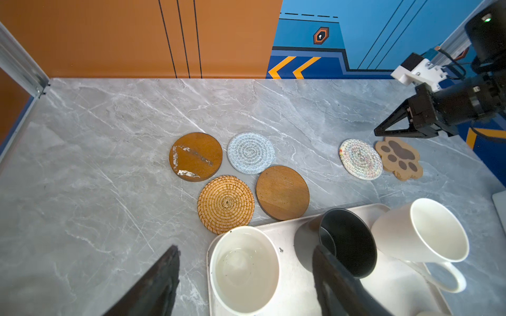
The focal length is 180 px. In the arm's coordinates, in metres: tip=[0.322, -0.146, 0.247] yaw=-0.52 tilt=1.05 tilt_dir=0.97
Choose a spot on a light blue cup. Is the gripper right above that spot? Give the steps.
Light blue cup: at (245, 269)
Going straight down, the gripper lands at: (224, 272)
Gap right in the image ≈ 0.033 m
Gap up in the image ≈ 0.004 m
Image right, in the arm's axes = (cos(yaw), sin(yaw)) = (cos(-0.52), sin(-0.52)) = (0.868, -0.497)
Image up, in the arm's axes = (-sin(yaw), cos(yaw)) = (0.497, 0.868)
Move = gap right × image right + gap up × image up = 0.033 × (0.868, -0.497) + 0.004 × (0.497, 0.868) = (0.031, -0.013) m
Goal = tip + move = (0.322, -0.146) + (0.031, -0.013) = (0.353, -0.159) m
Distance to move = √(0.031² + (-0.013)²) = 0.034 m
Lined up (within 0.02 m)? 0.034 ≥ 0.02, so no
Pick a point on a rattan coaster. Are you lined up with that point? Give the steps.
Rattan coaster: at (225, 203)
Going straight down, the gripper lands at: (224, 272)
Gap right in the image ≈ -0.005 m
Gap up in the image ≈ 0.105 m
Image right, in the arm's axes = (cos(yaw), sin(yaw)) = (cos(-0.52), sin(-0.52)) = (0.868, -0.497)
Image up, in the arm's axes = (-sin(yaw), cos(yaw)) = (0.497, 0.868)
Move = gap right × image right + gap up × image up = -0.005 × (0.868, -0.497) + 0.105 × (0.497, 0.868) = (0.048, 0.094) m
Goal = tip + move = (0.322, -0.146) + (0.048, 0.094) = (0.370, -0.052) m
Distance to move = √(0.048² + 0.094²) = 0.106 m
Lined up (within 0.02 m)? 0.106 ≥ 0.02, so no
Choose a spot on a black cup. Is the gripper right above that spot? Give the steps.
Black cup: at (348, 244)
Going straight down, the gripper lands at: (224, 272)
Gap right in the image ≈ 0.195 m
Gap up in the image ≈ 0.033 m
Image right, in the arm's axes = (cos(yaw), sin(yaw)) = (cos(-0.52), sin(-0.52)) = (0.868, -0.497)
Image up, in the arm's axes = (-sin(yaw), cos(yaw)) = (0.497, 0.868)
Move = gap right × image right + gap up × image up = 0.195 × (0.868, -0.497) + 0.033 × (0.497, 0.868) = (0.186, -0.068) m
Goal = tip + move = (0.322, -0.146) + (0.186, -0.068) = (0.508, -0.214) m
Distance to move = √(0.186² + (-0.068)²) = 0.198 m
Lined up (within 0.02 m)? 0.198 ≥ 0.02, so no
